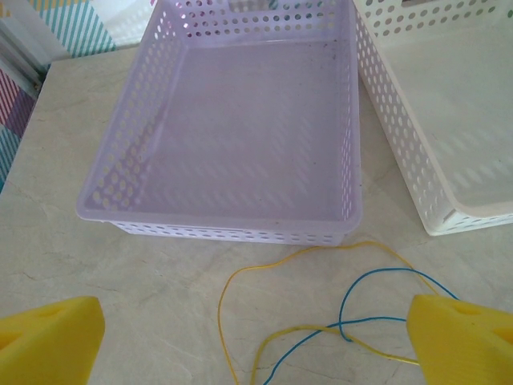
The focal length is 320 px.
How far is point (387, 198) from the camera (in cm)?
32.9
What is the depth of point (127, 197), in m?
0.356
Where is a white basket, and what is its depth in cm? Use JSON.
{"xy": [435, 58], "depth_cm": 39.9}
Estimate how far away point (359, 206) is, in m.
0.244
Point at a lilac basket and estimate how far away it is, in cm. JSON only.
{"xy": [230, 143], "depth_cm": 39.3}
